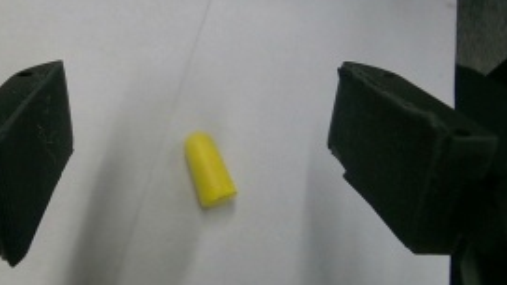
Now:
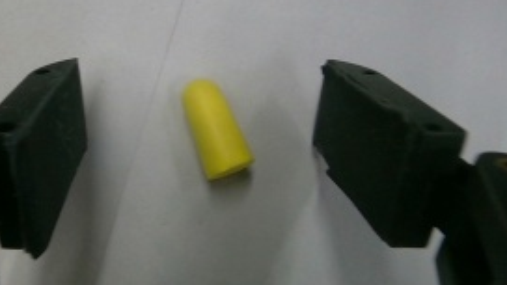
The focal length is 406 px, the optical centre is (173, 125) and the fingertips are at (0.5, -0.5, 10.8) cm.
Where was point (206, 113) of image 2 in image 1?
[202, 156]
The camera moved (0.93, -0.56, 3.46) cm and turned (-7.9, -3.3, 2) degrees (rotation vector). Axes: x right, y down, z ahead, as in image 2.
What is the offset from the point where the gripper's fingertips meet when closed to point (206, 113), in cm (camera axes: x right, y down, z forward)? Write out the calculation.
Match in image 1: (202, 156)
Lens distortion: small
With the camera's turn undone = (202, 156) rotated by (7.9, 3.3, -2) degrees = (226, 98)
Shift in x = 226 - 206 = 20 px
Pixels from centre = 226 - 173 = 53 px
Depth = (focal length · move right - pixels from centre · move ahead) / shift = (406 · 0.93 - 53 · 3.46) / 20 = (377.58 - 183.38) / 20 = 194.2 / 20 = 9.7 cm
Right of the camera = (x - centre x) · depth / focal length = (206 - 173) · 9.7 / 406 = 0.8 cm
Down from the camera = (y - centre y) · depth / focal length = (113 - 125) · 9.7 / 406 = -0.3 cm
Offset = (right, down, depth) - fingertips = (0.8, -0.3, 9.7) - (0.5, -0.5, 10.8) = (0.3, 0.2, -1.1) cm
Would closing now pinch that exact spot? yes
